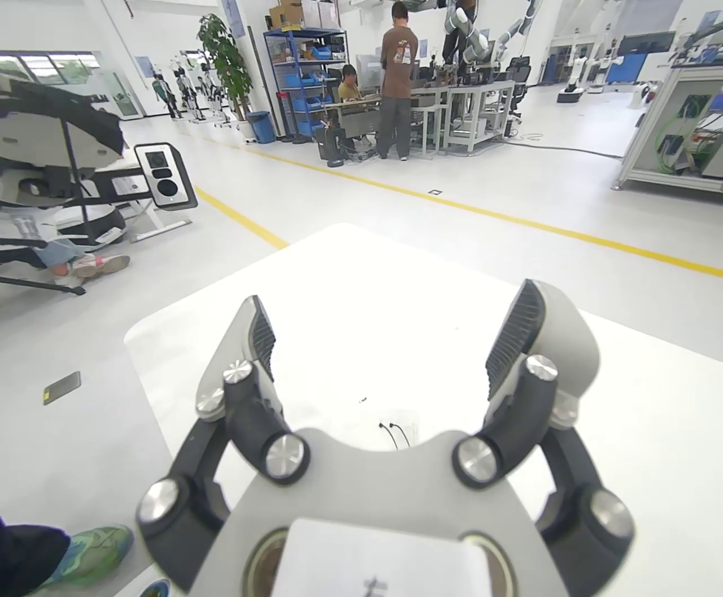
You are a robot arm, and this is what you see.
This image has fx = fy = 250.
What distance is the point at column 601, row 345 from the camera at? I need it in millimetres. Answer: It's about 416 mm away.
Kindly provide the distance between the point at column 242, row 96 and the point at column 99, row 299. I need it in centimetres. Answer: Roughly 453.9 cm.
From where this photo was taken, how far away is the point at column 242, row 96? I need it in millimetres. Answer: It's about 4529 mm away.
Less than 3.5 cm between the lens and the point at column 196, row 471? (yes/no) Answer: no
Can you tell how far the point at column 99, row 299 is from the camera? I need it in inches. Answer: Looks like 63.9 in.
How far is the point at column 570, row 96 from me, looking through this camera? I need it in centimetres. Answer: The depth is 511.4 cm.
